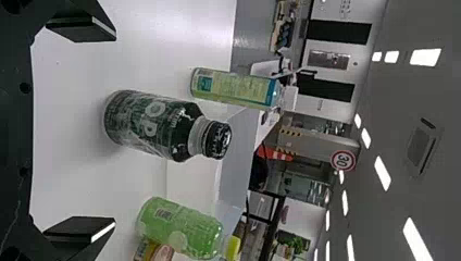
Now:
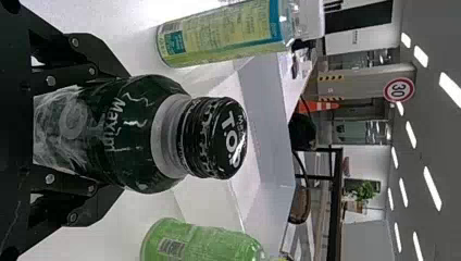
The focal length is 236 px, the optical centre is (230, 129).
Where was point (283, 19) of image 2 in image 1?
[275, 94]
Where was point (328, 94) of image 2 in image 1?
[286, 147]
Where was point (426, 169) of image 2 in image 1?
[350, 237]
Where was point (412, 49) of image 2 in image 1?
[361, 130]
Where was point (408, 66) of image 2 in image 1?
[354, 143]
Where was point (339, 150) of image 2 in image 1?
[283, 197]
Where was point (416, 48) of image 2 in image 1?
[364, 130]
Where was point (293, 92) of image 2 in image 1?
[258, 136]
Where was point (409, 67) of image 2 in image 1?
[355, 144]
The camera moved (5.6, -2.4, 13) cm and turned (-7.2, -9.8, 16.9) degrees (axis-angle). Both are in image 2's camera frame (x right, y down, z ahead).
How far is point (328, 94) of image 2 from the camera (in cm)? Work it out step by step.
Match in image 1: (286, 147)
Lens distortion: small
With the camera's turn undone = (286, 147) rotated by (7.2, 9.8, -16.9) degrees = (329, 94)
Disparity in x = 329 − 328 = 1 px, too small to triangulate
Estimated depth ≈ 658.2 cm
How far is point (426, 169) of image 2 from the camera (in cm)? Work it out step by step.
Match in image 1: (350, 237)
Lens distortion: small
With the camera's turn undone = (350, 237) rotated by (7.2, 9.8, -16.9) degrees = (425, 166)
Disparity in y = 166 − 169 = -3 px, too small to triangulate
Estimated depth ≈ 516.8 cm
